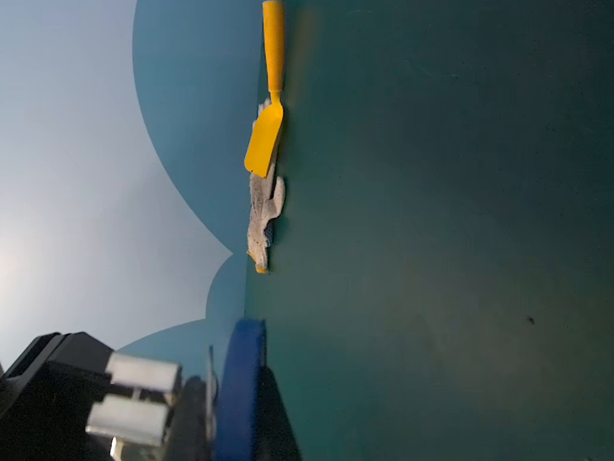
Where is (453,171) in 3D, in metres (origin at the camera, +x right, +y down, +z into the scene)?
(0.071, -0.031, 0.226)

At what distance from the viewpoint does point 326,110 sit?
0.368 m

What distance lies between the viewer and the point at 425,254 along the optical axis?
251 mm

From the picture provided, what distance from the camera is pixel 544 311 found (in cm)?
18.6

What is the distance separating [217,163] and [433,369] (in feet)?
1.634

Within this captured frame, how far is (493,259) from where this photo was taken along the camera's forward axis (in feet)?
0.678

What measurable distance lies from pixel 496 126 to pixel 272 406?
0.163m

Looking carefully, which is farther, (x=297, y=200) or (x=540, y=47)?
(x=297, y=200)

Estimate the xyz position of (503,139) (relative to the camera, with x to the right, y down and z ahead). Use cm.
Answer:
(8.2, -4.0, 19.6)

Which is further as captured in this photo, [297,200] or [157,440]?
[297,200]

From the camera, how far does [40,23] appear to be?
49.8 centimetres

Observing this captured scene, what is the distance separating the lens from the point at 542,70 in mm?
176

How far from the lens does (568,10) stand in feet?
0.539

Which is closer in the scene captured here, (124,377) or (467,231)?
(124,377)

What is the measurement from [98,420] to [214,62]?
0.563 metres

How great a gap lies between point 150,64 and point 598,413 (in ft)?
1.996

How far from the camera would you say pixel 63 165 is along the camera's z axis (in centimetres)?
57.8

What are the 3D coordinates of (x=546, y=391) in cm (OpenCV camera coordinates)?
(8.7, 5.5, 18.9)

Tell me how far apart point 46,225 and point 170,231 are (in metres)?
0.210

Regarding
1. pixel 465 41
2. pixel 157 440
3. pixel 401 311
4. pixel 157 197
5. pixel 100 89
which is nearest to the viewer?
pixel 157 440

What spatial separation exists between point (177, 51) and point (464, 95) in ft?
1.655

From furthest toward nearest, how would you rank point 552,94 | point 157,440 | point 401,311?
point 401,311 → point 552,94 → point 157,440

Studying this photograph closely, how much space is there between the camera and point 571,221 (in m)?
0.172
